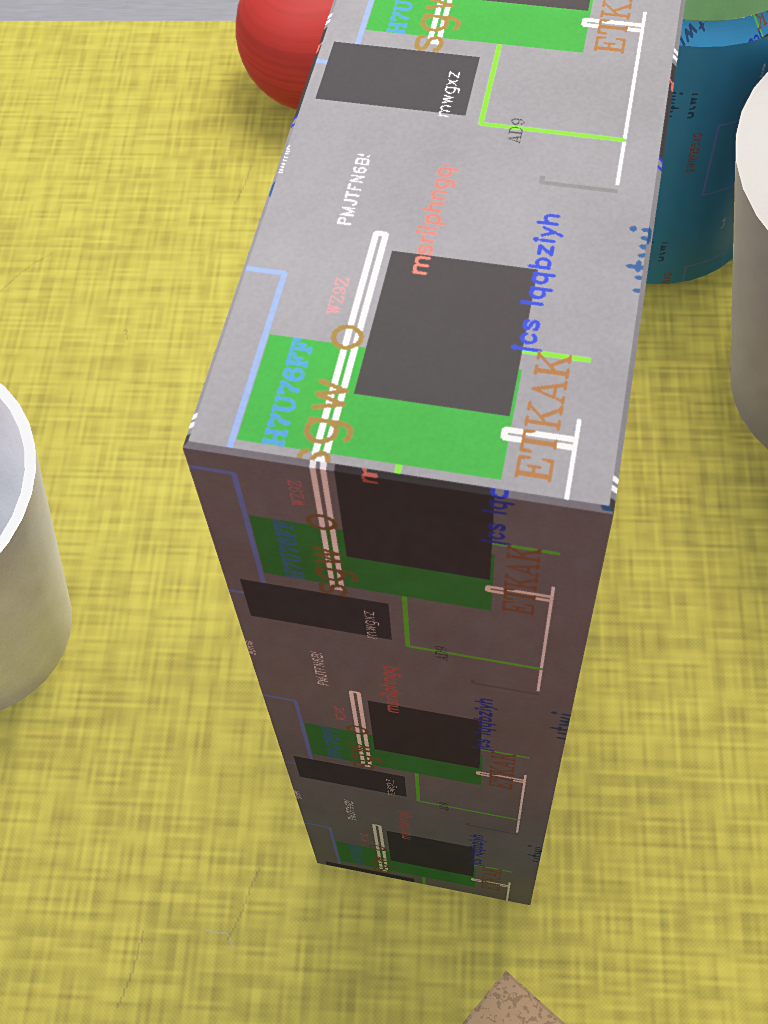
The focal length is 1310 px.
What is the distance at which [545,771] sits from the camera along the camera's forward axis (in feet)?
0.913

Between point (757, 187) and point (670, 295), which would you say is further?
point (670, 295)

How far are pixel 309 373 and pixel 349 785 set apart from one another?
0.481 feet

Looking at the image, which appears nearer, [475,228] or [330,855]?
[475,228]

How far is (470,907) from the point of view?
378mm

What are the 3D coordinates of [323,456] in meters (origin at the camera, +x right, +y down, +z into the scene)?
(-0.009, -0.008, 0.189)

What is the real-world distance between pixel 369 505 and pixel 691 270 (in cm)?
31.8

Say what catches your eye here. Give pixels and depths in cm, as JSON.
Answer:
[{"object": "box", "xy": [437, 414], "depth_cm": 19.2}]

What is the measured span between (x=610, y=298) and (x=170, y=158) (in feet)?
1.224

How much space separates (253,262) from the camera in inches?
8.21

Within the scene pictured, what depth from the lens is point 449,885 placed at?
0.376 meters

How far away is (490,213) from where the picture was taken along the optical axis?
0.212 meters

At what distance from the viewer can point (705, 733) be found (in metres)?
0.401

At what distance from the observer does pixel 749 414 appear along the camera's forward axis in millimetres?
449

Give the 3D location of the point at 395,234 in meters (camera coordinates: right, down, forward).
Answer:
(0.002, -0.045, 0.210)

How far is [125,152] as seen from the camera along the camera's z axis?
0.538 meters

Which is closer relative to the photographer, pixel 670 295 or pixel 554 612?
pixel 554 612

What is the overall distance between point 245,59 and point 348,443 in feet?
1.227
